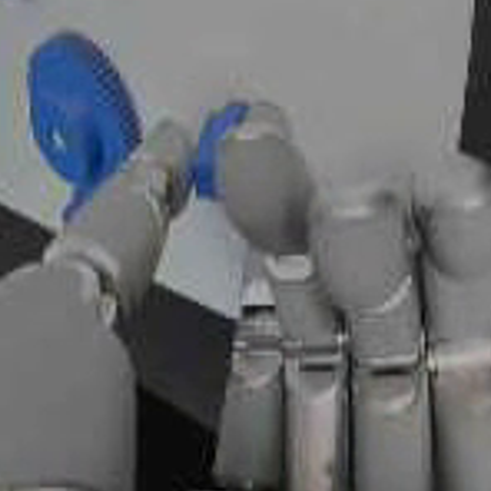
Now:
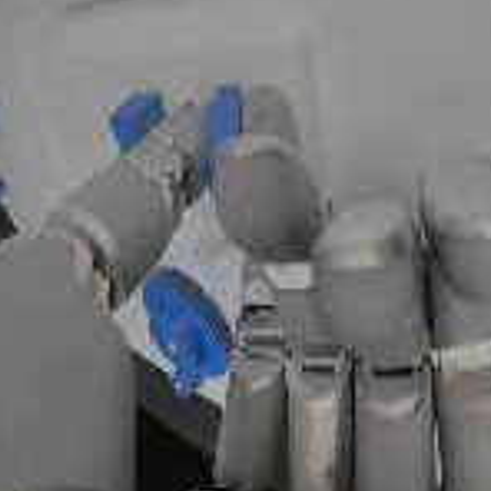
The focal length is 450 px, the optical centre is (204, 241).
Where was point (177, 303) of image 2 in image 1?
[60, 67]
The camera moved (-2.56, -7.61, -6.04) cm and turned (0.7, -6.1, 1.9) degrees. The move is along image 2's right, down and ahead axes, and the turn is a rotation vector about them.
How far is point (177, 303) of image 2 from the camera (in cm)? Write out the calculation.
Match in image 1: (60, 67)
Lens distortion: too large to triangulate
Estimated depth ≈ 23.0 cm
